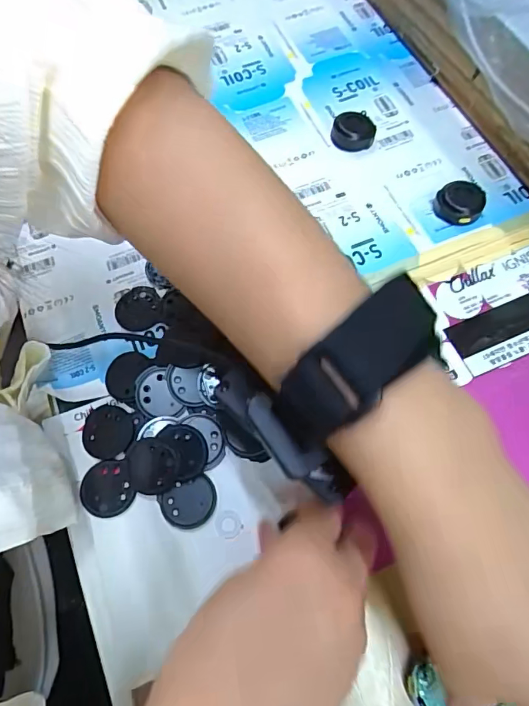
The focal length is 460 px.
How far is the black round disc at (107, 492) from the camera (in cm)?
24.8
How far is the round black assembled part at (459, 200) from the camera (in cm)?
30.9
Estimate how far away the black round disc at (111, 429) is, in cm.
25.9
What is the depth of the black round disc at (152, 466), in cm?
24.7
